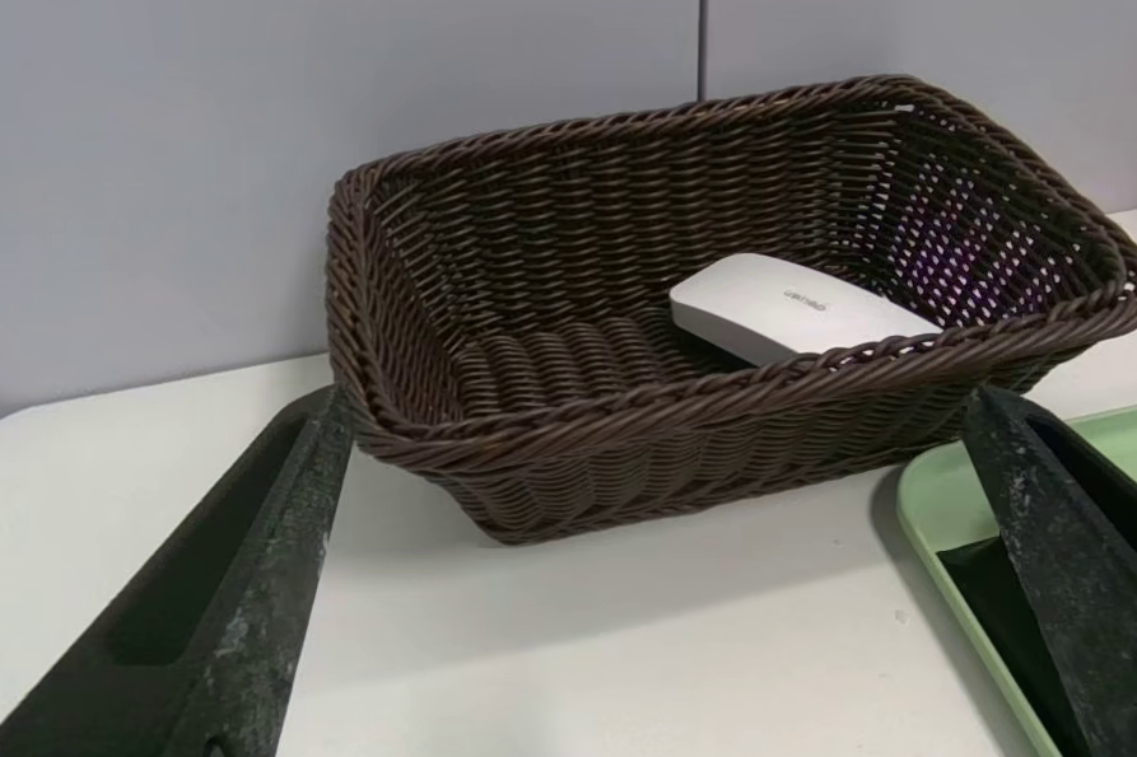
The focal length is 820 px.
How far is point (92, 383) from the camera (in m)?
0.442
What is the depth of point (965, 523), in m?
0.334
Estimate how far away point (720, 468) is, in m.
0.327
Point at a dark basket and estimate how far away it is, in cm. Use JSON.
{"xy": [670, 424], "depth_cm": 26.4}
